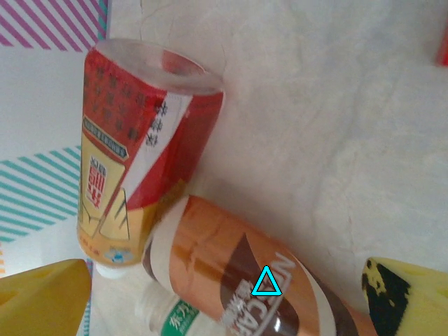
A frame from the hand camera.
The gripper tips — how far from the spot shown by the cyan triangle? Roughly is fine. 6 cm.
